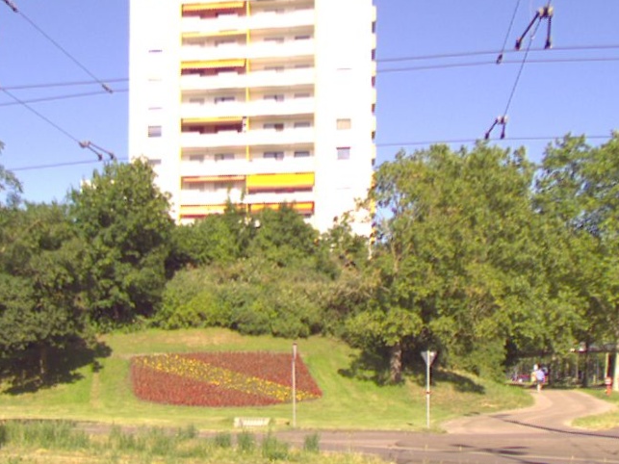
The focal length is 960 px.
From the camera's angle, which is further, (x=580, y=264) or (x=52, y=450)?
(x=580, y=264)

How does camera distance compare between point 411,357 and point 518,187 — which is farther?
point 518,187

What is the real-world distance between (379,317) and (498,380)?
23323mm

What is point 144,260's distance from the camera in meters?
57.0

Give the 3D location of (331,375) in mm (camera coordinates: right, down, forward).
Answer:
(1088, 7056, 48574)

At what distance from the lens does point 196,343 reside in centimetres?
5214

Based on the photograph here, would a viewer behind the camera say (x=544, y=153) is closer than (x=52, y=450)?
No

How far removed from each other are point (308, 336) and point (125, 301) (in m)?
10.4

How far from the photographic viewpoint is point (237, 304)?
53244mm

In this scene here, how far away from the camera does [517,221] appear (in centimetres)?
7526

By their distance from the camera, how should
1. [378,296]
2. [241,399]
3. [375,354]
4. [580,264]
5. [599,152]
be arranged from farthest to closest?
1. [599,152]
2. [580,264]
3. [375,354]
4. [378,296]
5. [241,399]

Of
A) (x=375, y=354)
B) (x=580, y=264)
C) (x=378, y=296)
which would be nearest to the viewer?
(x=378, y=296)

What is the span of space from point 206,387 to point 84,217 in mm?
12380

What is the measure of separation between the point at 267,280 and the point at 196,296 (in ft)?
14.0

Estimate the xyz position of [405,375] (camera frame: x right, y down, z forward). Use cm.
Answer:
(496, 736, 5080)

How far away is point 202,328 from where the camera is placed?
2121 inches

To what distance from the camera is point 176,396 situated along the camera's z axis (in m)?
43.4

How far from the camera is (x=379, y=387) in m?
47.7

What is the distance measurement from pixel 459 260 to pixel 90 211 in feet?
66.4

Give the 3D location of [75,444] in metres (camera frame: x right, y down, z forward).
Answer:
(-4.64, 4.08, 18.44)

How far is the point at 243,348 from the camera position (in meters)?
51.8

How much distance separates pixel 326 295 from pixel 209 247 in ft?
30.7

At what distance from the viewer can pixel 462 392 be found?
5109 centimetres
